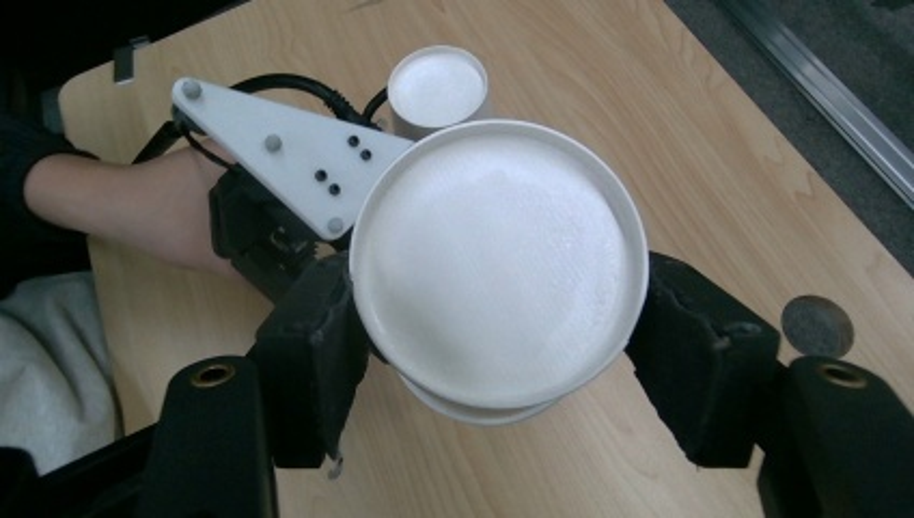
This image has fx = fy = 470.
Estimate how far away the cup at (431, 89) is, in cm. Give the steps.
Actual span ≈ 5.2 cm
Edge pixels: (391, 103), (483, 73)
Span in pixels = √((483 − 391)² + (103 − 73)²) = 97 px
Distance = focal length × actual span ÷ span in pixels = 470 × 5.2 ÷ 97 = 25.2 cm
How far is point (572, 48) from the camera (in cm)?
45.5
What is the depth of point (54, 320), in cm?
39.7
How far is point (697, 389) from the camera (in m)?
0.073
